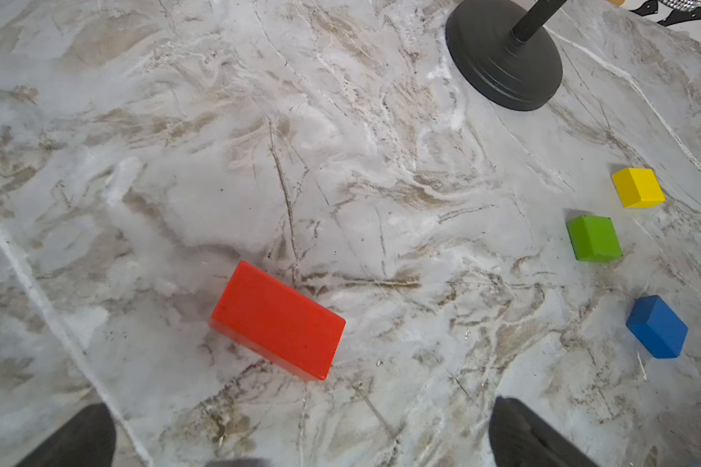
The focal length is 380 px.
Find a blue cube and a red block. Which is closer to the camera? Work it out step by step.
Blue cube: at (656, 325), depth ≈ 27.2 cm
Red block: at (264, 315), depth ≈ 18.2 cm
Depths: 18.2 < 27.2
Answer: red block
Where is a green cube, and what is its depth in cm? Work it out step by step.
Pixel: (592, 233)
Edge pixels: (572, 245), (615, 232)
Span in pixels = √((615 − 572)² + (245 − 232)²) = 45 px
Actual span ≈ 3.2 cm
Distance = focal length × actual span / span in pixels = 380 × 3.2 / 45 = 27.0 cm
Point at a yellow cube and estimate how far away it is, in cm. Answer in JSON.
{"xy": [637, 184], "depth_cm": 32.3}
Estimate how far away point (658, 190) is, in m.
0.33
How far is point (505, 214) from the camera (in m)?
0.29
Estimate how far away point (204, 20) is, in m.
0.27
